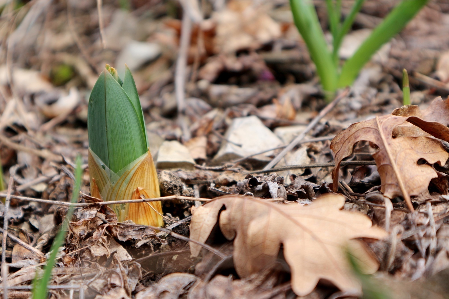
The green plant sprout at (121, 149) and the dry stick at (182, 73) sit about 6 in from each other.
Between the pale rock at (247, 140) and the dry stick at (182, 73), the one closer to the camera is the pale rock.
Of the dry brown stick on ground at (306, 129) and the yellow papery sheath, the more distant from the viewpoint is the dry brown stick on ground.
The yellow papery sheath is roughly 1 in across.
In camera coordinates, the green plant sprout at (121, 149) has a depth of 6 in.
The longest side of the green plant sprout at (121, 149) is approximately 2 in.
